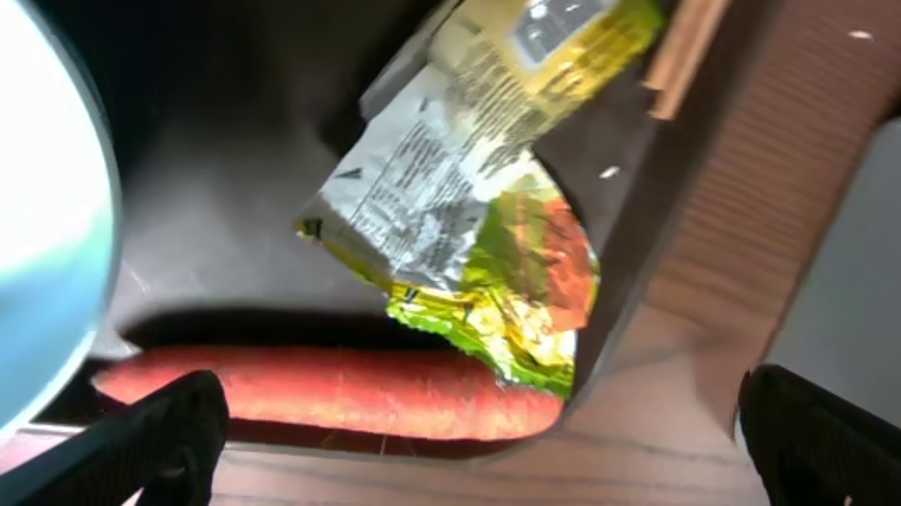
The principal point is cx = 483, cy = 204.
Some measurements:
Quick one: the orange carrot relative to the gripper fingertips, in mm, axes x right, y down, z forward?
(-17, 23, 66)

